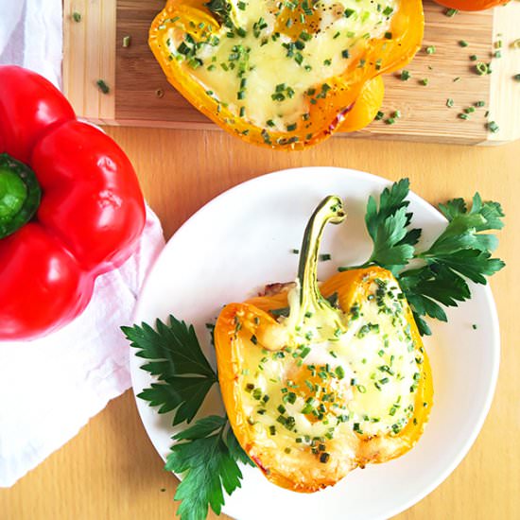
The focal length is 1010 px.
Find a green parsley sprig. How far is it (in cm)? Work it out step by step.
Location: (440, 256)
Endpoints: (368, 230), (498, 269)
Apparent span = √((498 − 368)² + (269 − 230)²) = 136 px
Real span ≈ 6.3 cm
Distance = focal length × real span / apparent span = 1010 × 6.3 / 136 = 46.8 cm
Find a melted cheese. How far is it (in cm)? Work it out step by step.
Location: (337, 374)
Endpoints: (248, 420), (410, 335)
Apparent span = √((410 − 248)² + (420 − 335)²) = 183 px
Real span ≈ 7.8 cm
Distance = focal length × real span / apparent span = 1010 × 7.8 / 183 = 43.0 cm
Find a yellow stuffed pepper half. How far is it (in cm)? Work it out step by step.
Location: (322, 370)
Endpoints: (311, 492), (339, 199)
Apparent span = √((339 − 311)² + (492 − 199)²) = 294 px
Real span ≈ 12.6 cm
Distance = focal length × real span / apparent span = 1010 × 12.6 / 294 = 43.3 cm
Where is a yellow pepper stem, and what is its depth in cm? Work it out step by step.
Location: (312, 251)
Endpoints: (302, 320), (329, 196)
Apparent span = √((329 − 302)² + (320 − 196)²) = 127 px
Real span ≈ 5.5 cm
Distance = focal length × real span / apparent span = 1010 × 5.5 / 127 = 43.7 cm
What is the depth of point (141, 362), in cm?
46.5
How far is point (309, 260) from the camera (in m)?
0.440
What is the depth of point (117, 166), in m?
0.434
